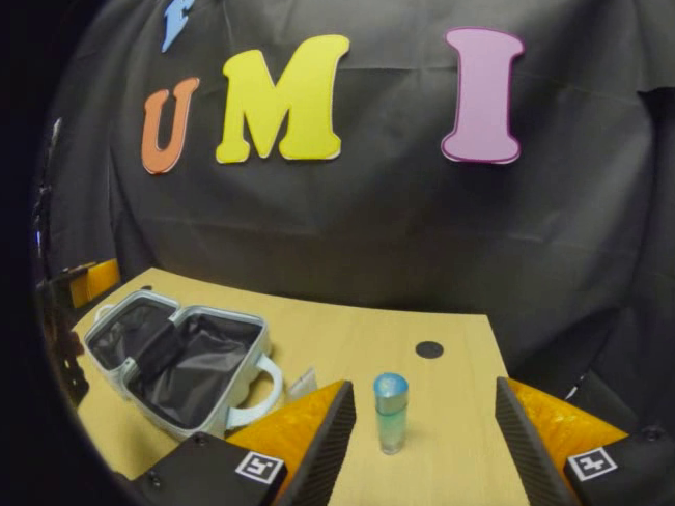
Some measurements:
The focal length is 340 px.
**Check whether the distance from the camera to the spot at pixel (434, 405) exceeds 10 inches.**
Yep

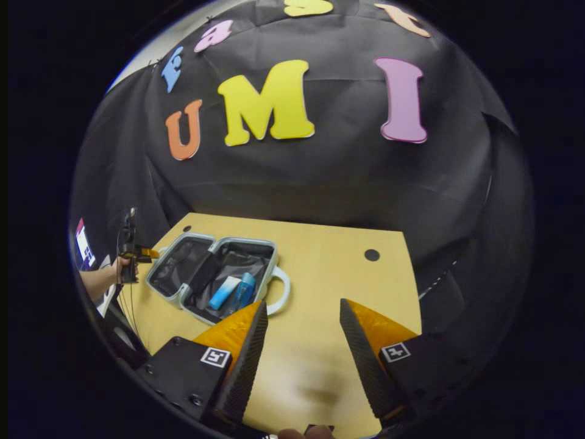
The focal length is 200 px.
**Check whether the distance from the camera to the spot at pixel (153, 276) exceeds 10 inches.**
Yep

